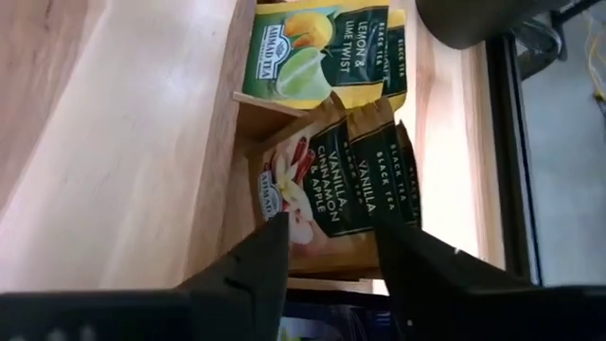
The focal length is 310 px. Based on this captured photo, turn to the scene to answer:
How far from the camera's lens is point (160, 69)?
17.5 centimetres

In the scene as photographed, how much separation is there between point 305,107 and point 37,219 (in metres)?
0.13

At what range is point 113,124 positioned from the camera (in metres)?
0.16

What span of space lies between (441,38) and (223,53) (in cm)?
21.3

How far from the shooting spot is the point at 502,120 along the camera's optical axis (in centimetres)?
29.2

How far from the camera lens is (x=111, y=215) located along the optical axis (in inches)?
5.75

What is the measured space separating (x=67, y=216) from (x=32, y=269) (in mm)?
24

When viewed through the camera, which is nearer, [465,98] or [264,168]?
[264,168]

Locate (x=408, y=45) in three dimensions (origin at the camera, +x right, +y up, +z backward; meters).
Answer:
(0.089, 0.111, -0.275)

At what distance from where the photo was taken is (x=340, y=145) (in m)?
0.13

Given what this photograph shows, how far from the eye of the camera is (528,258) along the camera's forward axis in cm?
23.8

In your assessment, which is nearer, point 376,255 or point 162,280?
point 376,255

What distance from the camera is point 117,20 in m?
0.17

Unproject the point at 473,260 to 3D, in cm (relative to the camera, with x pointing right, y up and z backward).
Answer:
(3.8, -2.1, -7.0)

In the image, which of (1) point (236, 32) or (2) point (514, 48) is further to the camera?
(2) point (514, 48)

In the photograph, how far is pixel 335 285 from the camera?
12.2cm

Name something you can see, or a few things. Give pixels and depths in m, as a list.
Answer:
- beige vanilla sachets [330, 185]: 0.128 m

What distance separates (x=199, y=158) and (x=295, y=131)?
0.06 m
